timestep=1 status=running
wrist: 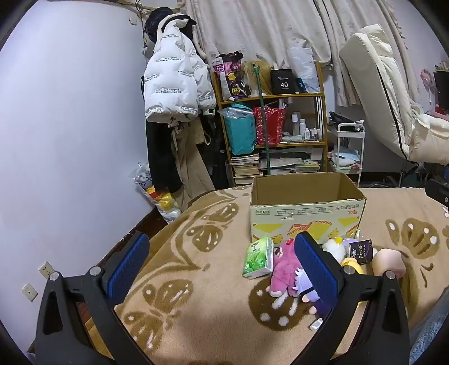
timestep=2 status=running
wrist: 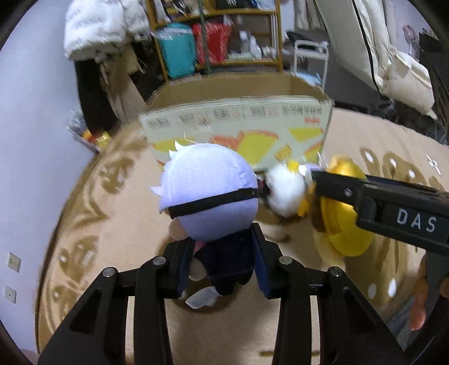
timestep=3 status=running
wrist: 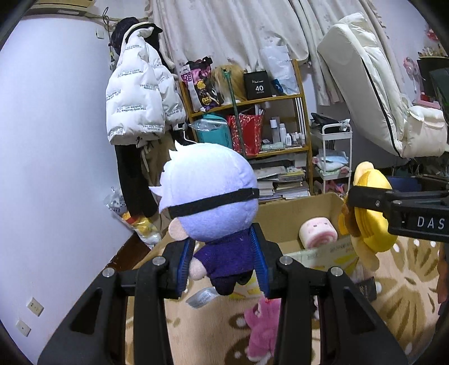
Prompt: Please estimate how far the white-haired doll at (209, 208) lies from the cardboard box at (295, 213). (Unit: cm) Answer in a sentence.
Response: Measured point to point, the white-haired doll at (209, 208) and the cardboard box at (295, 213) are 29.9 centimetres apart.

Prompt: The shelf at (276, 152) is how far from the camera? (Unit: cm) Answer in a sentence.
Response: Measured from the camera, the shelf at (276, 152) is 98.6 centimetres away.

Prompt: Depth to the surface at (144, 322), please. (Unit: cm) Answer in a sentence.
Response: In camera coordinates, the surface at (144, 322) has a depth of 4.0 centimetres.

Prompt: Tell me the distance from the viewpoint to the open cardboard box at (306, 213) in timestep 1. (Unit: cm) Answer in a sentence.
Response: The open cardboard box at (306, 213) in timestep 1 lies at roughly 29.6 centimetres from the camera.

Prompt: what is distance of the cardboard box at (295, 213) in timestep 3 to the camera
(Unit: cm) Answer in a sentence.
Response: The z-distance from the camera to the cardboard box at (295, 213) in timestep 3 is 33.8 centimetres.

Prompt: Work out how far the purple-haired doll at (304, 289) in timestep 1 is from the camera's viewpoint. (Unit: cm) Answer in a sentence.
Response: The distance from the camera to the purple-haired doll at (304, 289) in timestep 1 is 21.3 centimetres.

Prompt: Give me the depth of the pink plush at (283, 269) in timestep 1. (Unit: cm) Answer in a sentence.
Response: The pink plush at (283, 269) in timestep 1 is at a depth of 25.4 centimetres.

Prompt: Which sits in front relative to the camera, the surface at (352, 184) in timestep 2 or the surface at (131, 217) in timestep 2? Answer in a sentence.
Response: Between the surface at (352, 184) in timestep 2 and the surface at (131, 217) in timestep 2, the one more in the foreground is the surface at (352, 184) in timestep 2.

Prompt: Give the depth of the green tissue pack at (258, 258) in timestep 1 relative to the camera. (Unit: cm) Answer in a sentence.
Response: From the lens, the green tissue pack at (258, 258) in timestep 1 is about 28.7 centimetres away.

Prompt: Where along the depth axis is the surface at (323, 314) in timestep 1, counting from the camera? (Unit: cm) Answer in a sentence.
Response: The camera sees the surface at (323, 314) in timestep 1 at a depth of 17.4 centimetres.

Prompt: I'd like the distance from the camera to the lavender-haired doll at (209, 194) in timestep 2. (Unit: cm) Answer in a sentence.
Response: The distance between the lens and the lavender-haired doll at (209, 194) in timestep 2 is 9.3 centimetres.

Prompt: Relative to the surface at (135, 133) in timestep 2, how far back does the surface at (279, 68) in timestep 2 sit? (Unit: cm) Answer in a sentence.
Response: From the camera, the surface at (279, 68) in timestep 2 is more distant than the surface at (135, 133) in timestep 2 by 40.3 centimetres.

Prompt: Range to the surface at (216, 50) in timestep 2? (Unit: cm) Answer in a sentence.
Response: From the look of it, the surface at (216, 50) in timestep 2 is 73.4 centimetres from the camera.

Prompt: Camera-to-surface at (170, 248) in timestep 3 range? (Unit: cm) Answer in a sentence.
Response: In camera coordinates, the surface at (170, 248) in timestep 3 has a depth of 8.8 centimetres.

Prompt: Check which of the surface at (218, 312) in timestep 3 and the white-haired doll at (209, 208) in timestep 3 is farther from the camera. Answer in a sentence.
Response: Measured from the camera, the farther of the surface at (218, 312) in timestep 3 and the white-haired doll at (209, 208) in timestep 3 is the surface at (218, 312) in timestep 3.

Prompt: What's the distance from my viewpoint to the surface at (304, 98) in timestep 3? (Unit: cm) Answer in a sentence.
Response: Seen from the camera, the surface at (304, 98) in timestep 3 lies at a depth of 81.1 centimetres.

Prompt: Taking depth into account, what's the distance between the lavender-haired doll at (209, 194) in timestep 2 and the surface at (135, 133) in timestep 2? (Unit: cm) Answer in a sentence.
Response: Taking depth into account, the lavender-haired doll at (209, 194) in timestep 2 and the surface at (135, 133) in timestep 2 are 40.7 centimetres apart.

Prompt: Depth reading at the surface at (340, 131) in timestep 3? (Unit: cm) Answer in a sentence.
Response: Looking through the camera, the surface at (340, 131) in timestep 3 is about 73.9 centimetres away.

